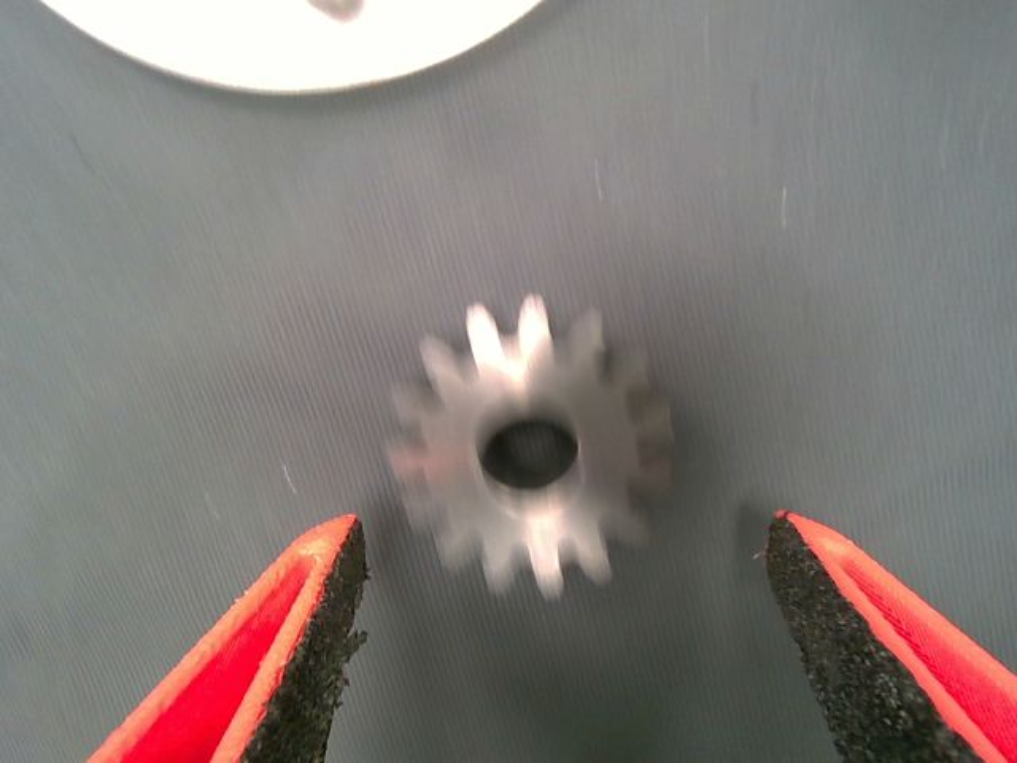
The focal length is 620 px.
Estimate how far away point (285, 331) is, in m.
0.114
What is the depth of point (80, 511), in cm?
12.1
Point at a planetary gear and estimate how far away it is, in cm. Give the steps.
Position in the image: (533, 453)
Endpoints: (405, 435), (670, 457)
Size in the image = sqrt((670 - 405)^2 + (457 - 435)^2) = 266 px
Real size: about 4.7 cm
Distance = focal length * real size / size in the image = 620 * 4.7 / 266 = 11.0 cm
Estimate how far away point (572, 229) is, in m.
0.109
